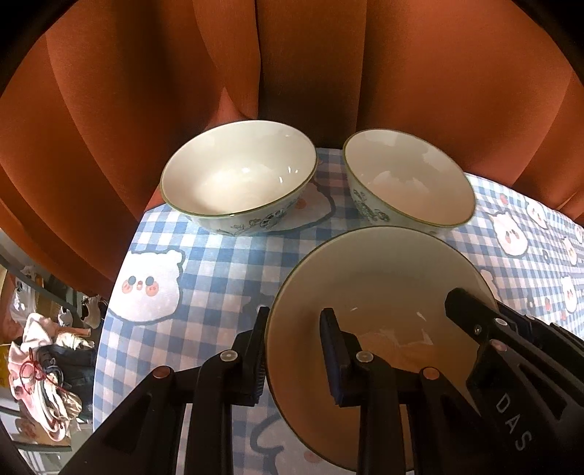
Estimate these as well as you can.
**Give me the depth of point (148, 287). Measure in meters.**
Looks like 0.177 m.

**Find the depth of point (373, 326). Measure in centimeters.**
Close to 13.3 cm.

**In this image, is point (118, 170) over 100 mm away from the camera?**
Yes

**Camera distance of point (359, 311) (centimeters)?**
Approximately 13.1 cm.

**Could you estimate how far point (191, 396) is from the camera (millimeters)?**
I'd estimate 63 mm.

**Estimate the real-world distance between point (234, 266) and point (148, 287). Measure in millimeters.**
Close to 88 mm.

